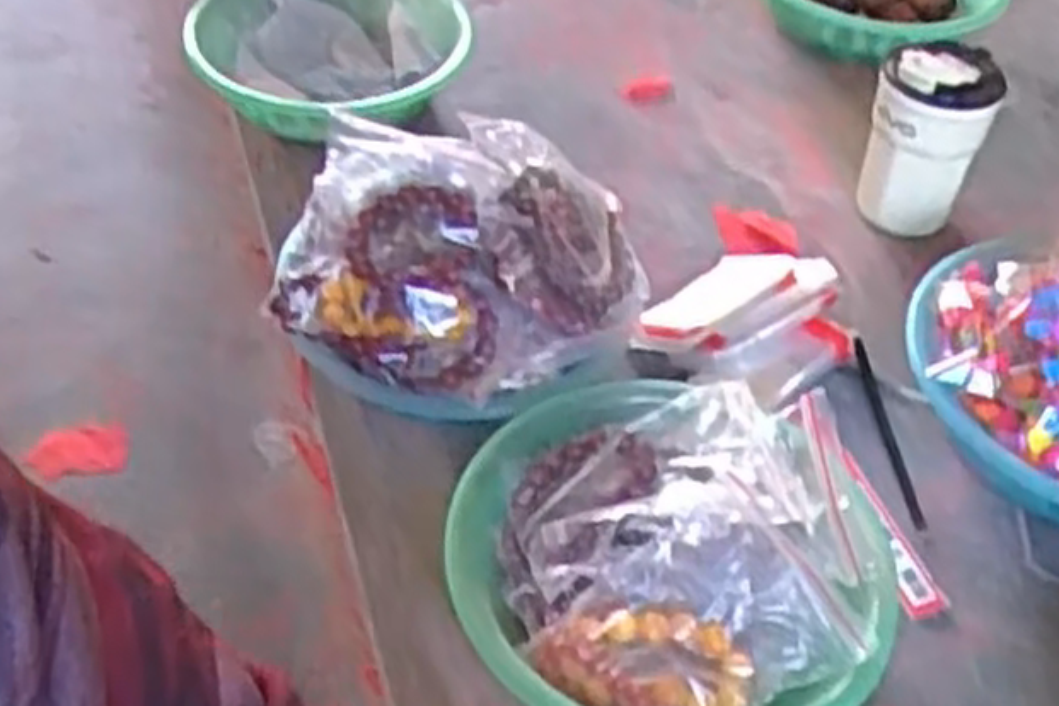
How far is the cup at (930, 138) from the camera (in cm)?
99.7
